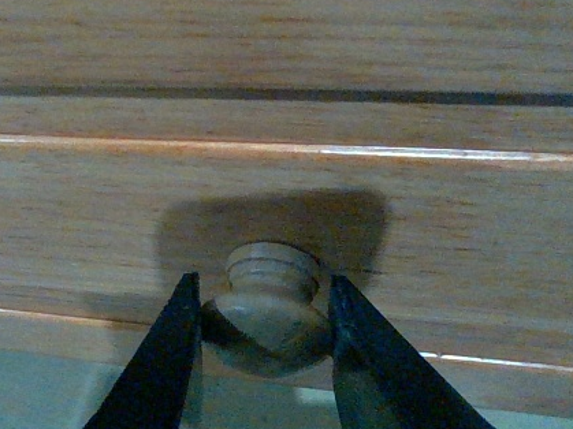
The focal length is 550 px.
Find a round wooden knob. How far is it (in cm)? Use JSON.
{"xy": [270, 317], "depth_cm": 8.7}
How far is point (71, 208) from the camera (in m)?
0.104
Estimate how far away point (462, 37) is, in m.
0.064
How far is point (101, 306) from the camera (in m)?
0.139
